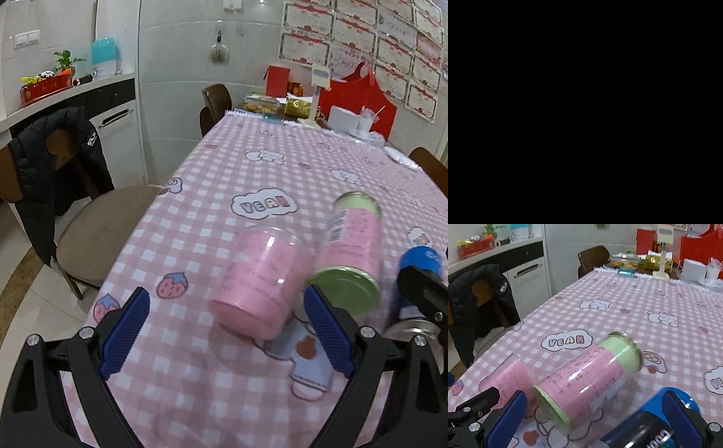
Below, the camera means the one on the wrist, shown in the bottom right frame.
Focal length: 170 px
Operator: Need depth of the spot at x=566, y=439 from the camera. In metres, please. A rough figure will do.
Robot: approximately 0.17 m
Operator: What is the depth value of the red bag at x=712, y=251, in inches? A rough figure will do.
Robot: approximately 25 in
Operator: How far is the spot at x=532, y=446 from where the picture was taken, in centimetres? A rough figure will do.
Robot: approximately 16 cm
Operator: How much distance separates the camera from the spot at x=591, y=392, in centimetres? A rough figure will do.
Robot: approximately 16 cm
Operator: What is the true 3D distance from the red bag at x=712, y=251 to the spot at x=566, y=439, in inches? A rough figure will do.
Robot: approximately 41 in
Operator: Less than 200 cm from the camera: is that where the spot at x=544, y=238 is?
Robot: yes
